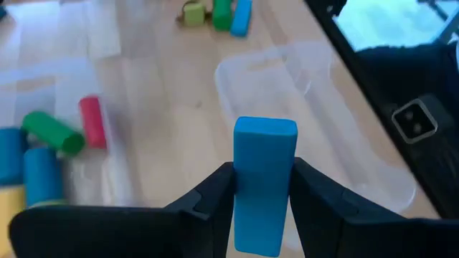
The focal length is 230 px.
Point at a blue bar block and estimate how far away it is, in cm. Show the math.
Pixel: (13, 136)
Edges: (13, 127), (13, 184)
Apparent size = 184 - 127 = 57 px
Real size ≈ 6.4 cm
Depth = focal length · real size / apparent size = 230 · 6.4 / 57 = 25.8 cm
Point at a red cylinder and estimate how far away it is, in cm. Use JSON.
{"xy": [90, 104], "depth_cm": 27.4}
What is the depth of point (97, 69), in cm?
33.5
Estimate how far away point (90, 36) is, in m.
0.359
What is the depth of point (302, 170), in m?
0.090
